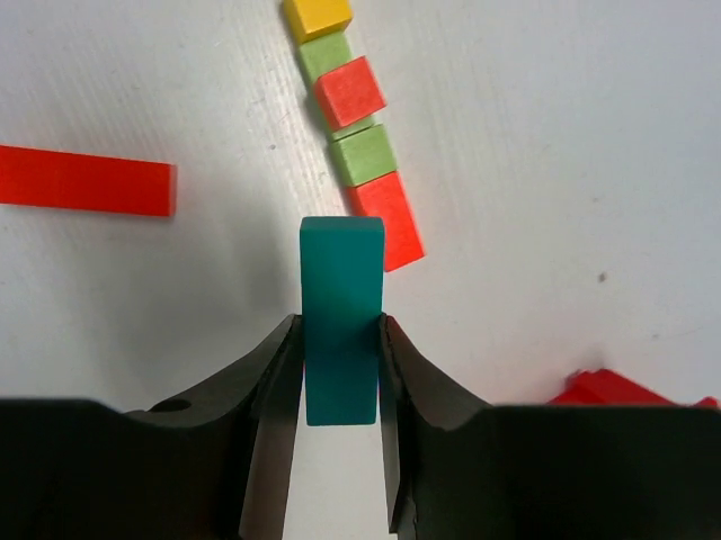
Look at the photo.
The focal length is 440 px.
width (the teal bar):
1 inch.
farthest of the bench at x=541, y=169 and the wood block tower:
The bench.
